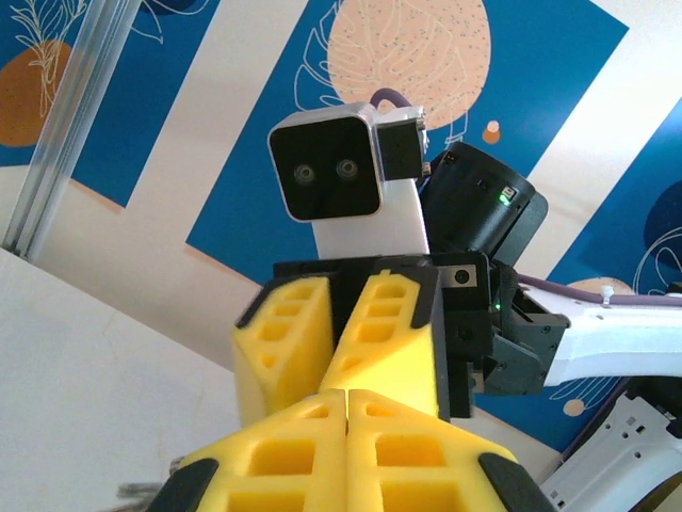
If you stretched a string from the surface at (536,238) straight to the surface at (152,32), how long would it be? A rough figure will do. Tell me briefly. 0.67 m or so.
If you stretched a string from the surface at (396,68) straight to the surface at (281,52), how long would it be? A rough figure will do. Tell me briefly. 0.17 m or so.
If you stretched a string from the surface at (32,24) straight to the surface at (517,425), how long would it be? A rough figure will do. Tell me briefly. 0.94 m or so.
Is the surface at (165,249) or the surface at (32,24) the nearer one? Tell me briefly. The nearer one is the surface at (32,24).
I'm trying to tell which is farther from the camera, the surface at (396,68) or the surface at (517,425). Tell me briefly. the surface at (517,425)
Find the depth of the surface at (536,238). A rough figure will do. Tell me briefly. Close to 0.67 m.
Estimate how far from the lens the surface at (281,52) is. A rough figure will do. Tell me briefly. The camera is 0.62 m from the surface at (281,52).
